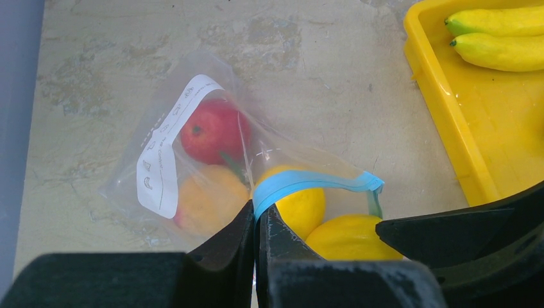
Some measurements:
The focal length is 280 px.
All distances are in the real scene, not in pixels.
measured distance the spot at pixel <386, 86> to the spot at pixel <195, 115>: 23.0cm
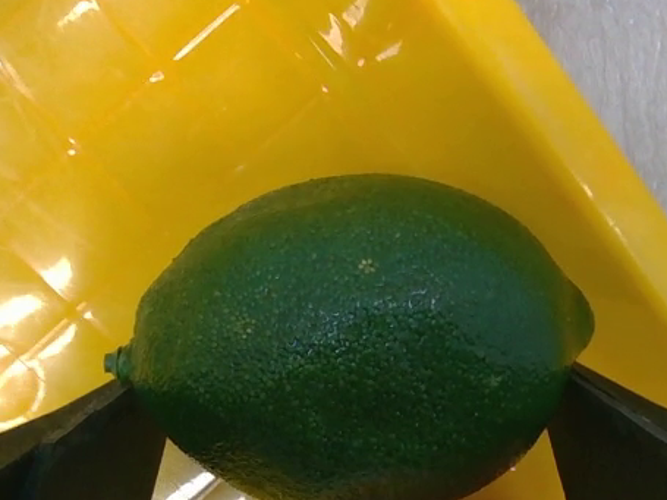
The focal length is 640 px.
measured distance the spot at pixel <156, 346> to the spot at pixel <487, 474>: 6.3cm
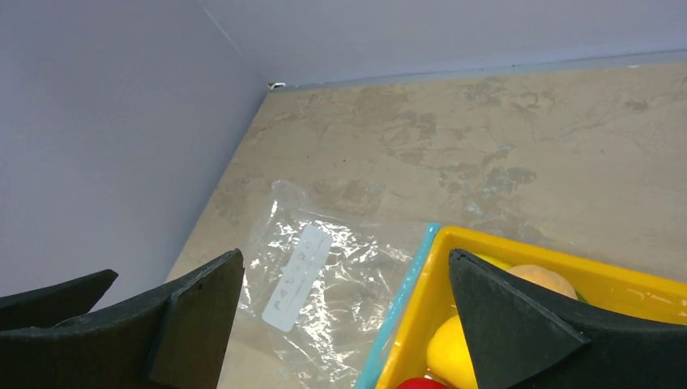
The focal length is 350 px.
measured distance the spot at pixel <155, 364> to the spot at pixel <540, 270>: 31.6cm
